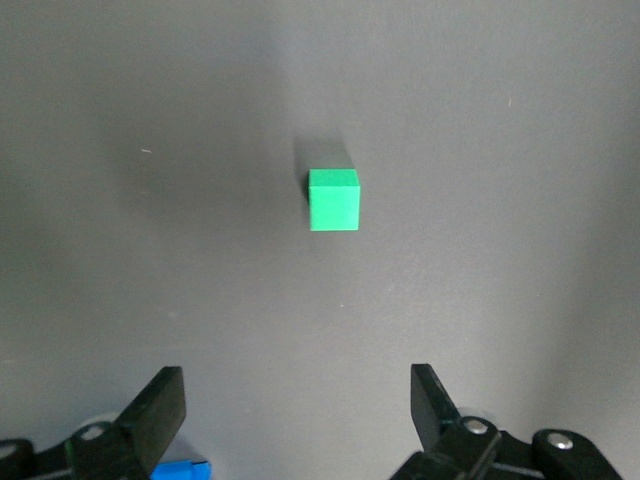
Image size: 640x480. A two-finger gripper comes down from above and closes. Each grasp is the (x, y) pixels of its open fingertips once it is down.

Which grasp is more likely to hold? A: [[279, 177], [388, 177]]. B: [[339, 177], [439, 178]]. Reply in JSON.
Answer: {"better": "A", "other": "finger_hits_object"}

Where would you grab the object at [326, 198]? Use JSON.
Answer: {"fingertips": [[296, 194], [370, 193]]}

